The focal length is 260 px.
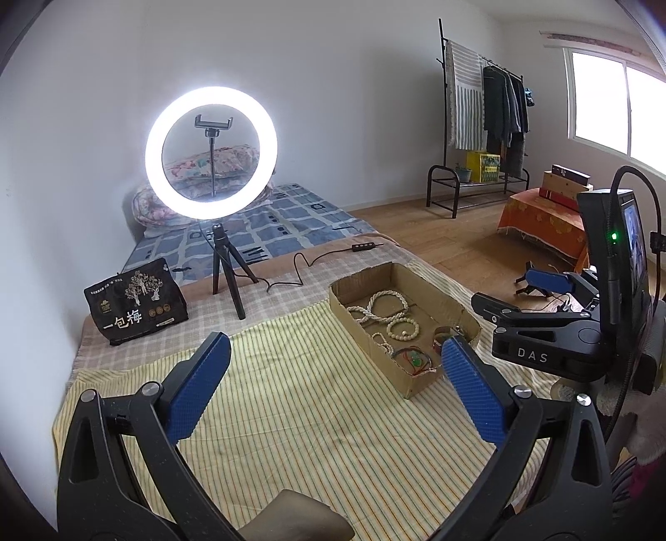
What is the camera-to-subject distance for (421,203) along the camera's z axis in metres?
2.157

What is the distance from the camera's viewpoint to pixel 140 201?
35.60 inches

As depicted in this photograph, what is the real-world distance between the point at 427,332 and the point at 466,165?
6.905 ft

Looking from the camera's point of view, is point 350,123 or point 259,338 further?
point 350,123

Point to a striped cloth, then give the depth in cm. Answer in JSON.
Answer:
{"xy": [291, 416], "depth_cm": 31.6}

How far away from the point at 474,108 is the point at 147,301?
7.888ft

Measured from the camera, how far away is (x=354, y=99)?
5.348 feet

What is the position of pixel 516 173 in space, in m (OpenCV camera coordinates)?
(1.804, -0.880, 1.957)

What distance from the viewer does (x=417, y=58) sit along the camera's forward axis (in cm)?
160.8

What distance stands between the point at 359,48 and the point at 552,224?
1.820 metres

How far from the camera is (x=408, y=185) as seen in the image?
2.175m

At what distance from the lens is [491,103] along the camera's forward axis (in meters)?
1.605

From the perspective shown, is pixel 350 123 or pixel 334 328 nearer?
pixel 334 328

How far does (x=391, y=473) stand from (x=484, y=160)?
2339 mm

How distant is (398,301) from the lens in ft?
1.704

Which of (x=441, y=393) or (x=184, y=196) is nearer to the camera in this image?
(x=441, y=393)

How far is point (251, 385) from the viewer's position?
1.194 ft

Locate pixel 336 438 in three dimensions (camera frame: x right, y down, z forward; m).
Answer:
(0.003, 0.236, 0.286)
